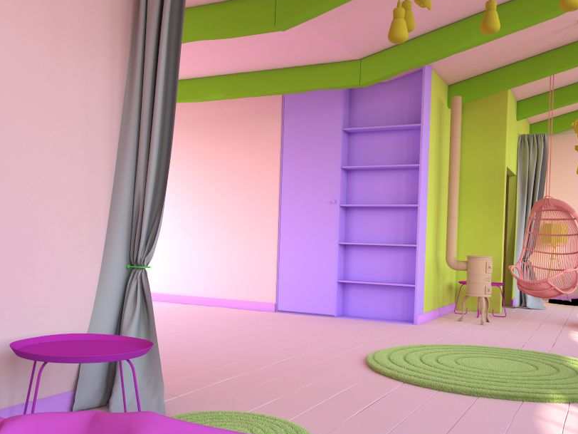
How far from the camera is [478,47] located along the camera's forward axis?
7.44m

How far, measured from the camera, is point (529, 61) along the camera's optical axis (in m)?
8.18

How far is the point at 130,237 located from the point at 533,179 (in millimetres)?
8252

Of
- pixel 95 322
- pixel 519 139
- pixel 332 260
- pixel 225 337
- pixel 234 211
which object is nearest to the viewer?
pixel 95 322

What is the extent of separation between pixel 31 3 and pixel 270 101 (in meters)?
5.51

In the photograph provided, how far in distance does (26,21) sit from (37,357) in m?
1.59

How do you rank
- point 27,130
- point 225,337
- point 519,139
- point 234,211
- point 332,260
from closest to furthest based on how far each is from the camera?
point 27,130
point 225,337
point 332,260
point 234,211
point 519,139

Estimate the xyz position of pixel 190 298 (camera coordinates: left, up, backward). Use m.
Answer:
(1.38, -1.15, -8.76)

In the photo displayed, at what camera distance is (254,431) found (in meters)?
2.92

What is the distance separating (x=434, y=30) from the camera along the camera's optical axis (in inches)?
263

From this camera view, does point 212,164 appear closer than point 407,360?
No

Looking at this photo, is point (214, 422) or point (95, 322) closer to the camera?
point (214, 422)

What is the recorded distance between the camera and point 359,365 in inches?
189

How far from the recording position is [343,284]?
8057 millimetres

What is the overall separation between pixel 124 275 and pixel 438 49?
4476 mm

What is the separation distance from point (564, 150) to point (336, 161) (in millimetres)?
5978

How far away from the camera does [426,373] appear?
171 inches

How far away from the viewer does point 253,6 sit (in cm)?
527

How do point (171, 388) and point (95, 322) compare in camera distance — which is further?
point (171, 388)

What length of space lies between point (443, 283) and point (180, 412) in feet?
19.6

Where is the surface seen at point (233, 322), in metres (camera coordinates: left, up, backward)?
(0.62, -1.18, -6.99)

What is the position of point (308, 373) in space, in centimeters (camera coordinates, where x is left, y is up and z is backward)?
(-14, -110, -441)

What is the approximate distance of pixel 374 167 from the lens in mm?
7795
